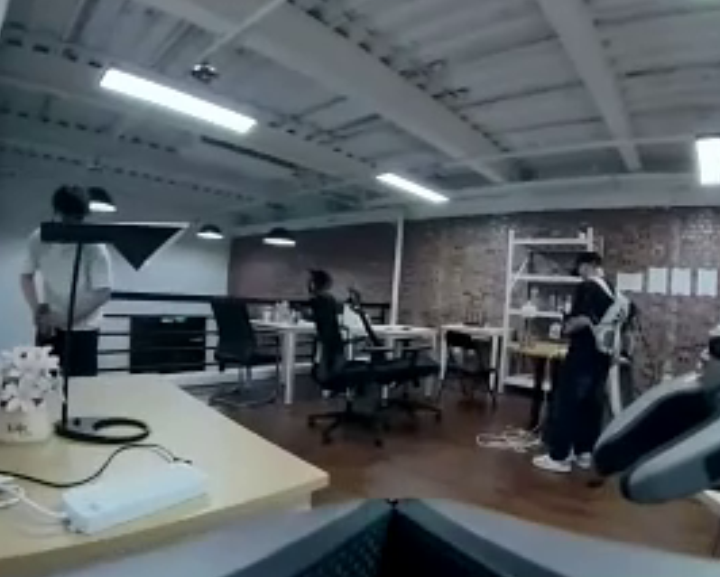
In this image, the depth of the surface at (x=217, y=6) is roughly 1.97 m.
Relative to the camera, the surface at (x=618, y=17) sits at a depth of 1.98 m.
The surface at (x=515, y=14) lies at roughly 2.21 m from the camera.
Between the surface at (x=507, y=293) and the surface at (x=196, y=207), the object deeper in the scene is the surface at (x=196, y=207).
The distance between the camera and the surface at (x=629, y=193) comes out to 3.85 m.
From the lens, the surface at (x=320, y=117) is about 3.91 m away.
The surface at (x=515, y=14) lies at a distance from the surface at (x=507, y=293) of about 2.96 m.
